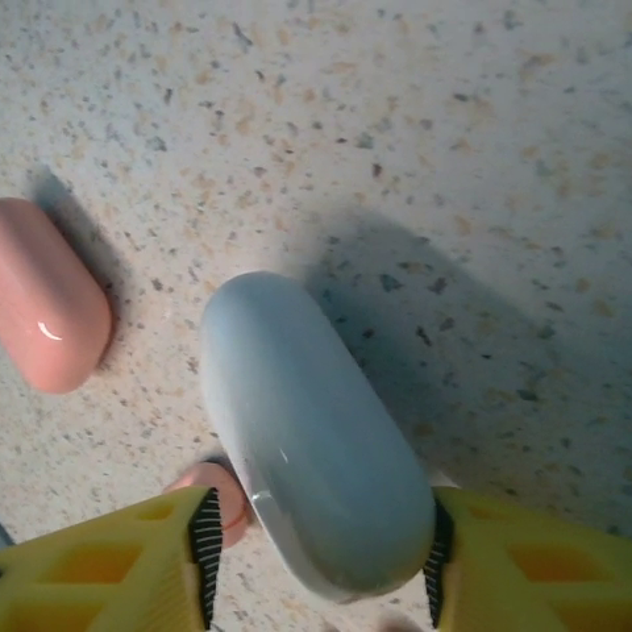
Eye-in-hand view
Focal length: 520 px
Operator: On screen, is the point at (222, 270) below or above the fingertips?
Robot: Above.
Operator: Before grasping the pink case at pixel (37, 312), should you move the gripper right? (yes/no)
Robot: No.
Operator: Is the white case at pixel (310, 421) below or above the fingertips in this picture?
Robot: Above.
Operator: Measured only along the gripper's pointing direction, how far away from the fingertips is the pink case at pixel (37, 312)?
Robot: ~0.061 meters.
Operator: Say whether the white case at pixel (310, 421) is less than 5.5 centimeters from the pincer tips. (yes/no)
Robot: Yes.
